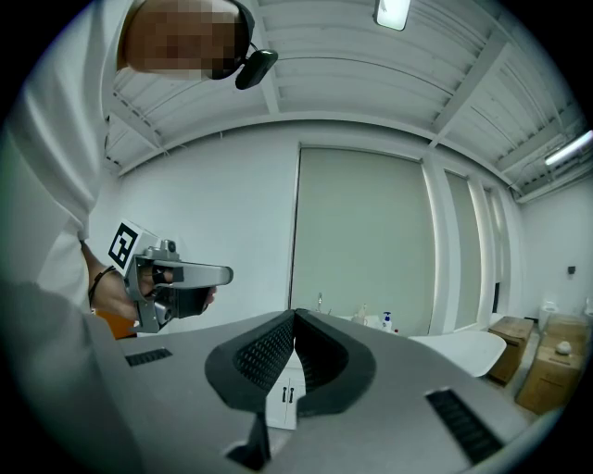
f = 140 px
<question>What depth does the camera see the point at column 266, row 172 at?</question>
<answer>1.27 meters</answer>
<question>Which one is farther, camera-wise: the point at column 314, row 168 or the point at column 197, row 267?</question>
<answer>The point at column 314, row 168</answer>
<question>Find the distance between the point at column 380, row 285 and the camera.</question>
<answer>1.17 meters</answer>
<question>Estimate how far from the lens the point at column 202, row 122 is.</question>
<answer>1.22 meters</answer>
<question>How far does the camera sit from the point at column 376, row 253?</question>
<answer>1.23 meters</answer>
